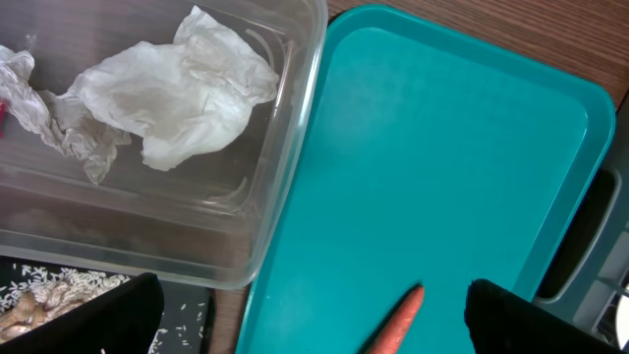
[request] How deep is the carrot at pixel column 411, row 306 relative to the fingertips, in the gripper's pointing direction?
A) 24.0cm
B) 16.6cm
[reply] B) 16.6cm
[request] To grab the carrot at pixel column 411, row 306, do I steer left or right?
A) right
B) left
[reply] A) right
[request] Camera frame question: should the TCP go up or down to point at the carrot at pixel column 411, row 306?
A) up
B) down
[reply] B) down
